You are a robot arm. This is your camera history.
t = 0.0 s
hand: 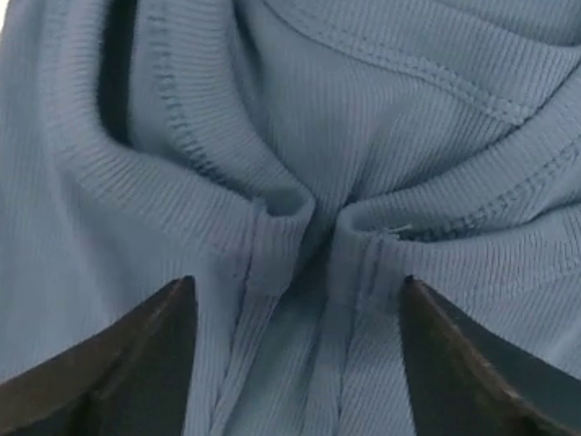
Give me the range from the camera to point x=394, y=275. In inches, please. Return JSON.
{"answer_in": 6}

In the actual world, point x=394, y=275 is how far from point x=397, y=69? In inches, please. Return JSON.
{"answer_in": 2}

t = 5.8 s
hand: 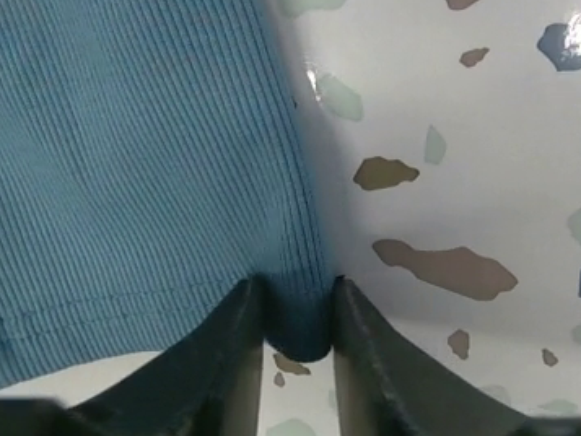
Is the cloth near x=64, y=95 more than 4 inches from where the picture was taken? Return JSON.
{"answer": true}

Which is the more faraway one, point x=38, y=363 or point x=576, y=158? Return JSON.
{"answer": "point x=38, y=363"}

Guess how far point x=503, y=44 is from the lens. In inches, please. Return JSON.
{"answer_in": 5}

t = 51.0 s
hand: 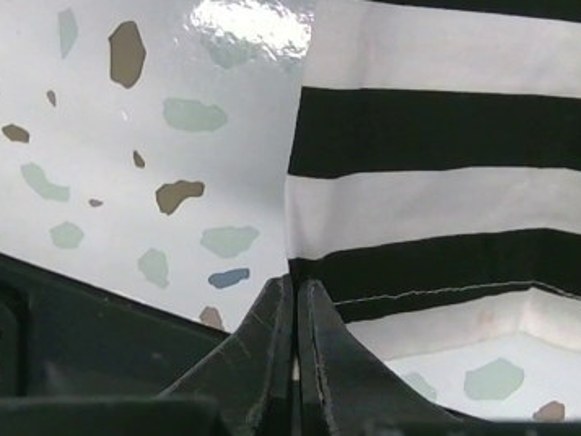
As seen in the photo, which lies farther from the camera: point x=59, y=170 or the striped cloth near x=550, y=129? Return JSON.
{"answer": "point x=59, y=170"}

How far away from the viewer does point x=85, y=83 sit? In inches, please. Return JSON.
{"answer_in": 8}

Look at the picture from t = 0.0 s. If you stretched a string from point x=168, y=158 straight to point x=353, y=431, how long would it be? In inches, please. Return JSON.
{"answer_in": 4}

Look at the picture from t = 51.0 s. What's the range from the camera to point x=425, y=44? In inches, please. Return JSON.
{"answer_in": 7}

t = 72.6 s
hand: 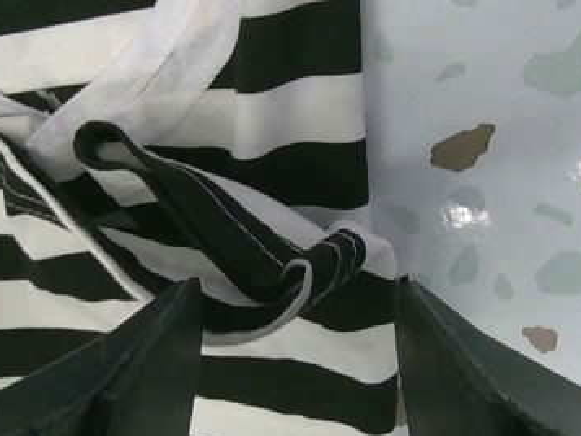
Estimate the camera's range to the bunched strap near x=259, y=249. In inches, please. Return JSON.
{"answer_in": 6}

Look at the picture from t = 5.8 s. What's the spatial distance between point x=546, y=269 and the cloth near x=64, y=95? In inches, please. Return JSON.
{"answer_in": 4}

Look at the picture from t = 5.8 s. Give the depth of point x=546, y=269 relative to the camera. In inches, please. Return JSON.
{"answer_in": 5}

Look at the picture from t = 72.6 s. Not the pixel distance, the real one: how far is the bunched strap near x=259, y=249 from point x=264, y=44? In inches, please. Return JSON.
{"answer_in": 2}

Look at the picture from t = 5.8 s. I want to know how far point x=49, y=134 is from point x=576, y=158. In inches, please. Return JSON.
{"answer_in": 4}

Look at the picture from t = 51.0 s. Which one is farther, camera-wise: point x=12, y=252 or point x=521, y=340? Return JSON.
{"answer": "point x=12, y=252"}

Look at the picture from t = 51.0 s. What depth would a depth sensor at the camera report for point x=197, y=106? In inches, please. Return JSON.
{"answer_in": 8}

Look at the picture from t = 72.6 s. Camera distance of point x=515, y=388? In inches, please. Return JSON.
{"answer_in": 3}

